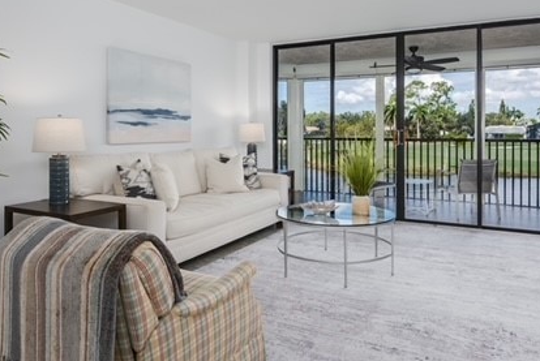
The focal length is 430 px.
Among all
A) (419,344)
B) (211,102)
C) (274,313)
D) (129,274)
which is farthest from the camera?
(211,102)

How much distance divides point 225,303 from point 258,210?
8.86 feet

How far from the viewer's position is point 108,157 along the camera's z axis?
12.5 feet

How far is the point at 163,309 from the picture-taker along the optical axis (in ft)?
4.84

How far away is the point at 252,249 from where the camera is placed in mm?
4184

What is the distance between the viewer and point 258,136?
5.68 m

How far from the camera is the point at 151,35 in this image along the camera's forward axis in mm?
4546

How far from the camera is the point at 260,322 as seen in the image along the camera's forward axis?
6.84ft

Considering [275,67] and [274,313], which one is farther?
[275,67]

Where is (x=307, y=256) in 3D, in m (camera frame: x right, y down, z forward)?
(0.33, 0.67, 3.90)

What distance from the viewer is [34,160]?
11.4 feet

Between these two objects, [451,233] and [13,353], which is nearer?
[13,353]

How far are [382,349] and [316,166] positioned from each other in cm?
415

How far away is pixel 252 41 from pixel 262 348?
4.70 meters

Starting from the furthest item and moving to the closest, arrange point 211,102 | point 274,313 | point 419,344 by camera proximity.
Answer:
point 211,102 > point 274,313 > point 419,344

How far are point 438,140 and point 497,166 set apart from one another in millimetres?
799

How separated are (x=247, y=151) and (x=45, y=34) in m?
2.98

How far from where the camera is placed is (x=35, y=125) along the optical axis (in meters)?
3.18

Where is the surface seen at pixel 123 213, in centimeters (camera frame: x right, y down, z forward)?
(-107, 23, 320)

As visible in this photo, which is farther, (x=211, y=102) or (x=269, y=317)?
(x=211, y=102)

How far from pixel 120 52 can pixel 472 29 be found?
12.9ft

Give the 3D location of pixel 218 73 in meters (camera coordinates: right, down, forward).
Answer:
(-0.67, -1.41, 5.64)

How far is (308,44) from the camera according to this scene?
5.82 meters
